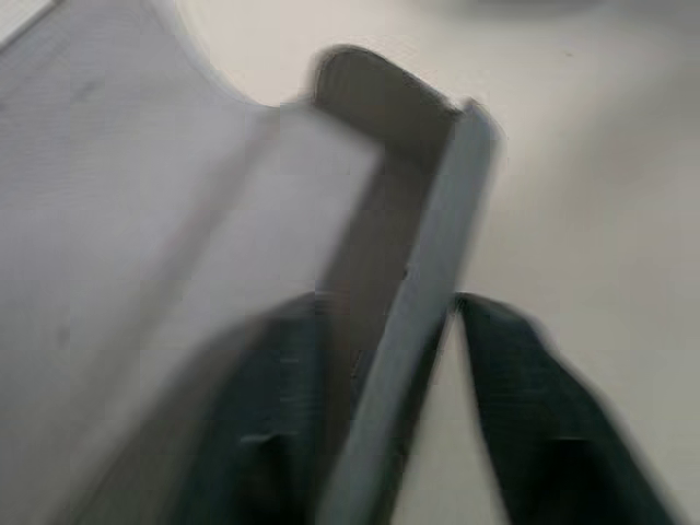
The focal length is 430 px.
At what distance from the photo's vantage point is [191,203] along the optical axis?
0.114 metres

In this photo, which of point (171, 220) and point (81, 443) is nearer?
point (81, 443)

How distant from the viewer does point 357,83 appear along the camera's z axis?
0.134 metres

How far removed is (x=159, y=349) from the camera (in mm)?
93

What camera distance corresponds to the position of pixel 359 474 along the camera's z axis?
73 mm

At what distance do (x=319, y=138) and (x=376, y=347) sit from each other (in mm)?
81

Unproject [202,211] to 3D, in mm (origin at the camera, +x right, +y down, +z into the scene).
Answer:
(-39, -15, 115)

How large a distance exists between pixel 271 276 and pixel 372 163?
5.4 cm

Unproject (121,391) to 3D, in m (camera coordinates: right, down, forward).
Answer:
(-0.047, 0.025, 0.087)

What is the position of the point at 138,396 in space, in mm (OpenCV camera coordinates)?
(-43, 27, 87)

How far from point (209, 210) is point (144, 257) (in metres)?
0.021

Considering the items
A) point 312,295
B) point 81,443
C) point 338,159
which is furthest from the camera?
point 338,159

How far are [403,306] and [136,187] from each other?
0.245 feet

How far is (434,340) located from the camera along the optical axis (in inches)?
3.66

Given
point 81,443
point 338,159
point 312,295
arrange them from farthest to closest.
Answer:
point 338,159 → point 312,295 → point 81,443

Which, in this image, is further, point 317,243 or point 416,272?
point 317,243

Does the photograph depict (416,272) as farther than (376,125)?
No

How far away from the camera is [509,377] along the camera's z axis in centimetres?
7.4

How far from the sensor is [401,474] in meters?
0.073

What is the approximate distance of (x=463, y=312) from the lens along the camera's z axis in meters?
0.101

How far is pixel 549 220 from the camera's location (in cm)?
12.7
